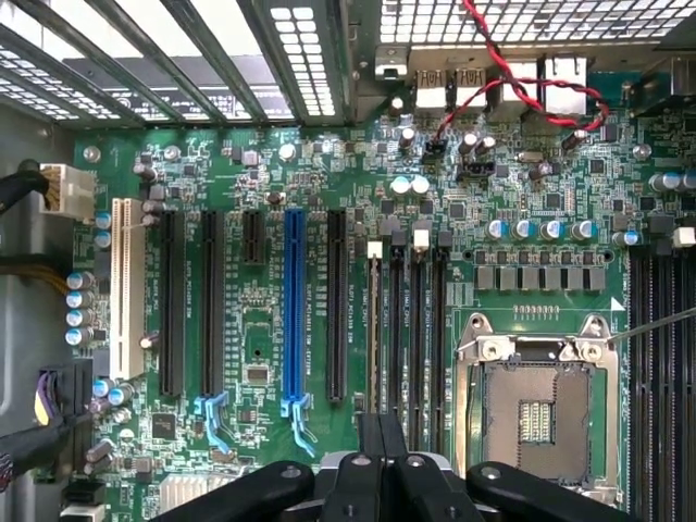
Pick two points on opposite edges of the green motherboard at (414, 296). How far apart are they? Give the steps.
Actual span ≈ 26.4 cm
Edge pixels: (92, 305), (628, 291)
Apparent span = √((628 − 92)² + (305 − 291)²) = 536 px
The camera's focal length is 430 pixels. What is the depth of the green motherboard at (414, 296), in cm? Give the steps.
Depth = focal length × actual span / apparent span = 430 × 26.4 / 536 = 21.2 cm
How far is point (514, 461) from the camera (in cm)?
20.3
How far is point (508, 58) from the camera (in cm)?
17.9
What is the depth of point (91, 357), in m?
0.215
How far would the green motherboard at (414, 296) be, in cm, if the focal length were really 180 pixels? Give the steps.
Depth = focal length × actual span / apparent span = 180 × 26.4 / 536 = 8.9 cm
